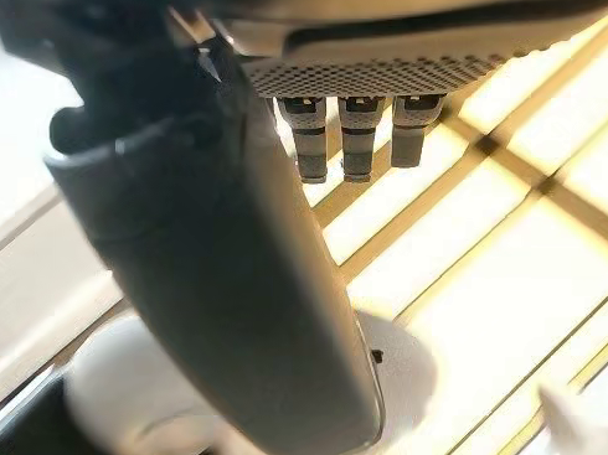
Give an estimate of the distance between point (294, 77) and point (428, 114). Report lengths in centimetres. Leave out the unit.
9.9
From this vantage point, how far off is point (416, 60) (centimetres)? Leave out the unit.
6.6
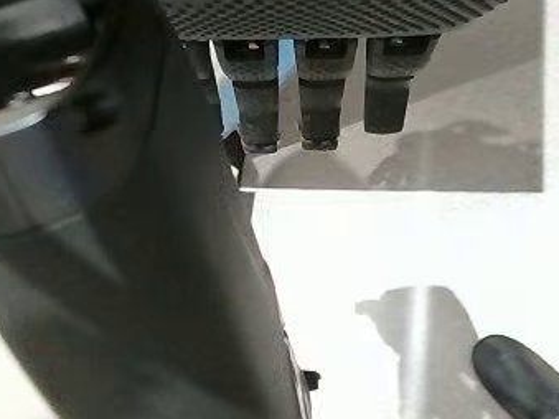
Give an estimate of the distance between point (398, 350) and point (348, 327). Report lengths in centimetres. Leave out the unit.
6.7
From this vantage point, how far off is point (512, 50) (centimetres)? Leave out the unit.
66.1
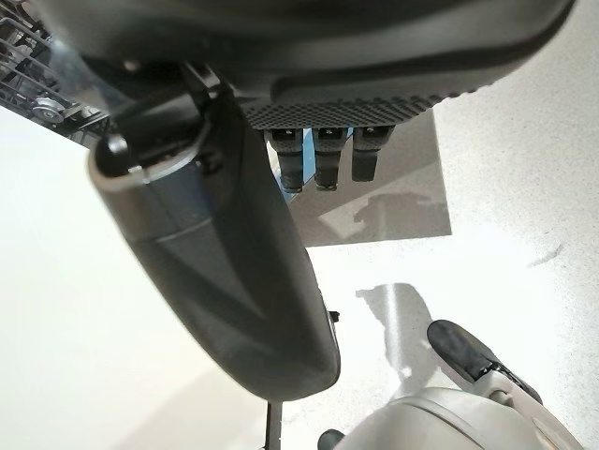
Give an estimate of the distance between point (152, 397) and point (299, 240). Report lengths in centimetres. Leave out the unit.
39.2
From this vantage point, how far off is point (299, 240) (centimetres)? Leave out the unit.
7.9
